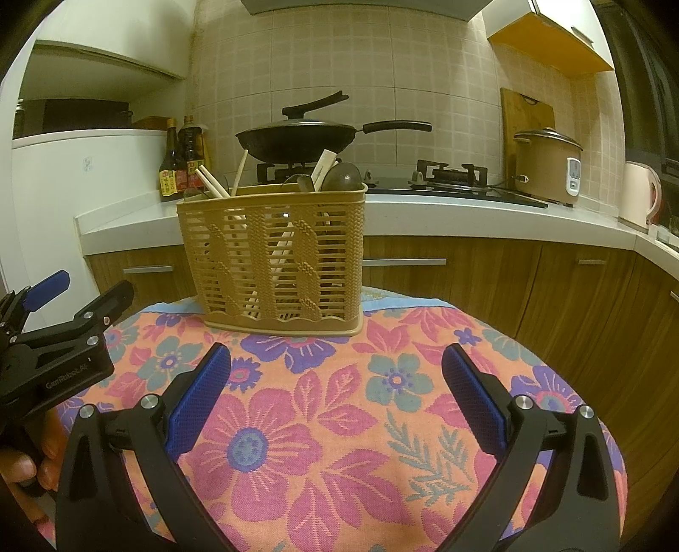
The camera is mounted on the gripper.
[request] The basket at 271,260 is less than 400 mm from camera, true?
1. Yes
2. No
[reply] 1. Yes
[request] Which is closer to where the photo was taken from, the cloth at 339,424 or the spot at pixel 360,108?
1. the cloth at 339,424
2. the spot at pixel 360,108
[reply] 1. the cloth at 339,424
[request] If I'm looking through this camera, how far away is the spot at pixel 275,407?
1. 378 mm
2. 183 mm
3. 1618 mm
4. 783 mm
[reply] 2. 183 mm
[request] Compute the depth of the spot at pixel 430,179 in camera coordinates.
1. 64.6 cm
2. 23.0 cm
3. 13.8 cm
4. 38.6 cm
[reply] 1. 64.6 cm
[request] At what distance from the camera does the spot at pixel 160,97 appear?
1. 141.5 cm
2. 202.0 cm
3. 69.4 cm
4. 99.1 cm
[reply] 3. 69.4 cm
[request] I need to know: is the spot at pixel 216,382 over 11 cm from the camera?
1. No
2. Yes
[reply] 1. No
